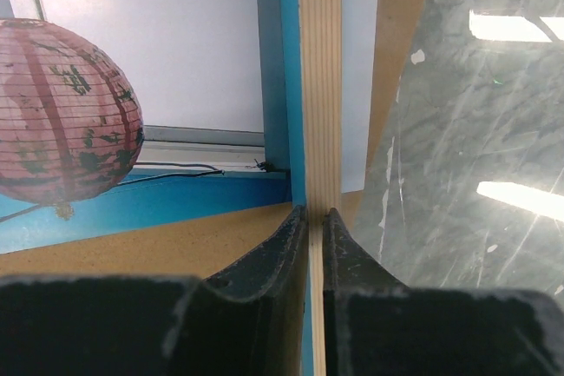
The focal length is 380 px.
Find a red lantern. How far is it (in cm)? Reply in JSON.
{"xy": [50, 100], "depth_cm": 11.6}
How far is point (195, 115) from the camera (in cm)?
13.6
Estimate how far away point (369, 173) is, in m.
0.180
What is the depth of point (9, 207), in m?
0.123
